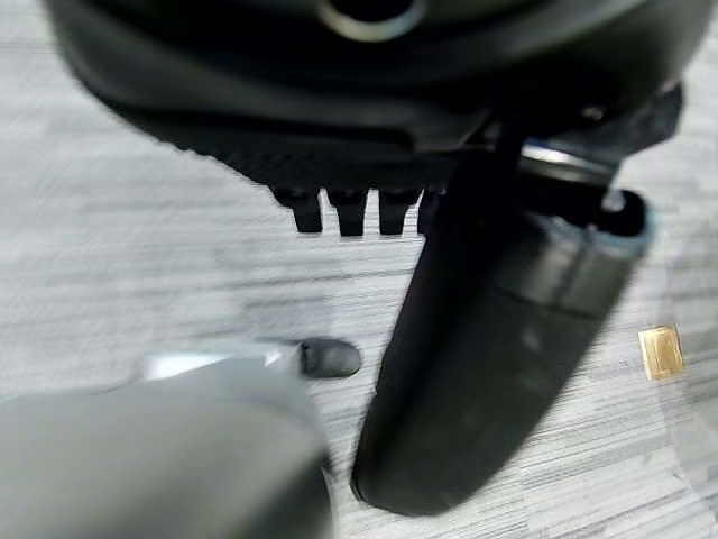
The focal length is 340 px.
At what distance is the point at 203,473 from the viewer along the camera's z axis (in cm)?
8.4

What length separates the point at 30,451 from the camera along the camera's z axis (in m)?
0.08

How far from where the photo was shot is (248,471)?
0.285 feet

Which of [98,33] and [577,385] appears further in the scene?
[577,385]

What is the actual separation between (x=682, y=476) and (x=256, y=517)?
1.08 metres

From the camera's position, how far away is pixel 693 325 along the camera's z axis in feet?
2.81

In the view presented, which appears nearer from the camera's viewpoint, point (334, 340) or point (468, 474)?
point (468, 474)

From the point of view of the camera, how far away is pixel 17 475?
0.238 ft

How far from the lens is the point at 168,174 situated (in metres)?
0.56

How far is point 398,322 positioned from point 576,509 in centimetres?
85.6

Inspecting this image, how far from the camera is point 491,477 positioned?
64mm

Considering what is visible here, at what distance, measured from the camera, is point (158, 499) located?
0.247ft

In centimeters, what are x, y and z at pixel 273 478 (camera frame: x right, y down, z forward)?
(-2.7, 5.0, 8.6)

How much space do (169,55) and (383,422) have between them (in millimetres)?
69

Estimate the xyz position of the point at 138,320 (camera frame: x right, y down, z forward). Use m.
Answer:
(-0.371, 0.057, 0.519)

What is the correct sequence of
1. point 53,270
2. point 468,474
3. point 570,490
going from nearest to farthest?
point 468,474, point 53,270, point 570,490

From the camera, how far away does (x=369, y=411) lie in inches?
2.95

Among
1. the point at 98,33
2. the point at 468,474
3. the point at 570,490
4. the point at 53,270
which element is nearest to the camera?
the point at 98,33

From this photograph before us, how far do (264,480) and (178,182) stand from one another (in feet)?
1.98

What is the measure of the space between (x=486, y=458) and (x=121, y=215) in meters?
0.65

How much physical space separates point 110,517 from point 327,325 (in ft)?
1.69

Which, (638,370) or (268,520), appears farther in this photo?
(638,370)

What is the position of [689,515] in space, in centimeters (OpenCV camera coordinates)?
(70.8, 53.3, 76.5)
